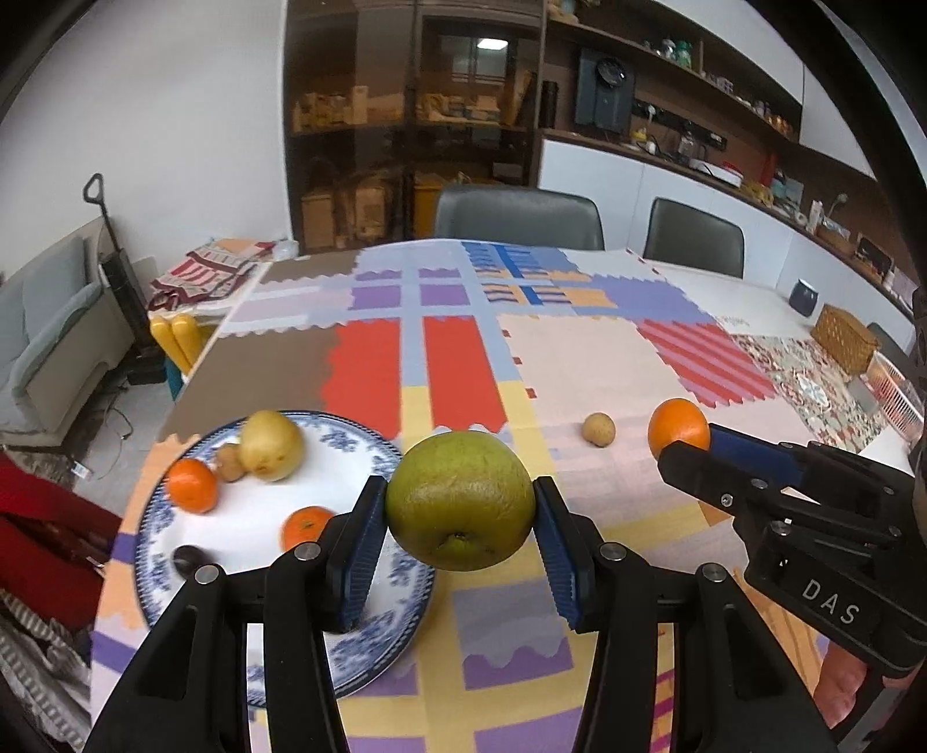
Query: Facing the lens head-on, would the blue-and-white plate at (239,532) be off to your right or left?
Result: right
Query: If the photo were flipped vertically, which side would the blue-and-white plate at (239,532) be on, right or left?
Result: left
